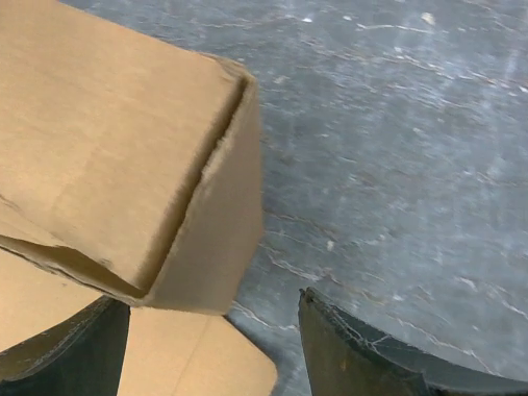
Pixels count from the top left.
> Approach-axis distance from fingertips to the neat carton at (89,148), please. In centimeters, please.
0.8
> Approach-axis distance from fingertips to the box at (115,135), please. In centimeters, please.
0.9
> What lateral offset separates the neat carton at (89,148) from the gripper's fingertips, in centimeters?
left: 3.2
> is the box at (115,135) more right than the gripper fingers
No.
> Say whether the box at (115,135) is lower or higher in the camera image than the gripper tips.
Higher.
